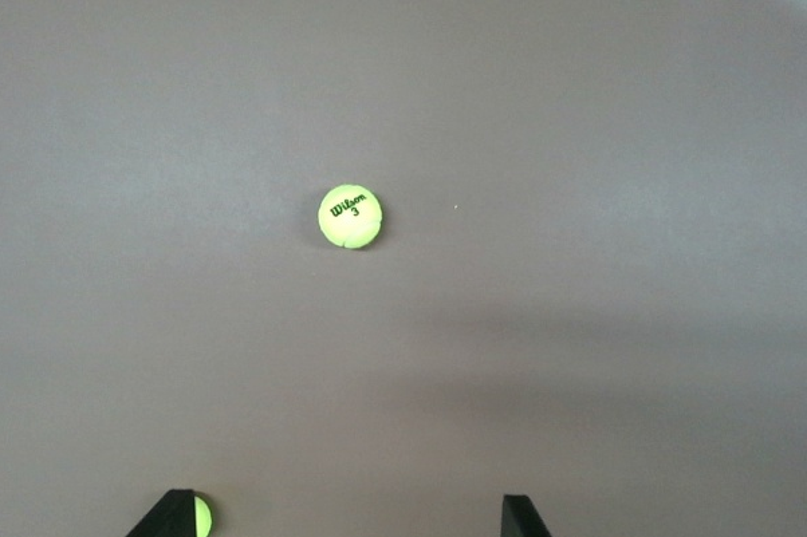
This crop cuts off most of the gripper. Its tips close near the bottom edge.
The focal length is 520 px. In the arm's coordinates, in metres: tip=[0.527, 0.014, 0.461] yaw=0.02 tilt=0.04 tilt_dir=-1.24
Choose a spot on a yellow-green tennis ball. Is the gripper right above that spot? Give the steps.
Yellow-green tennis ball: pixel (349, 210)
Spot straight below the gripper: (369, 331)
Gap right in the picture ≈ -0.018 m
Gap up in the picture ≈ 0.137 m
Picture right, in the arm's axes = (cos(yaw), sin(yaw)) = (cos(0.02), sin(0.02)) = (1.000, 0.020)
Picture up, in the arm's axes = (-sin(yaw), cos(yaw)) = (-0.020, 1.000)
Move = gap right × picture right + gap up × picture up = -0.018 × (1.000, 0.020) + 0.137 × (-0.020, 1.000) = (-0.021, 0.137) m
New position = tip + move = (0.527, 0.014) + (-0.021, 0.137) = (0.506, 0.151) m
Distance to move = √((-0.021)² + 0.137²) = 0.139 m
Lined up (within 0.02 m)? 0.139 ≥ 0.02, so no
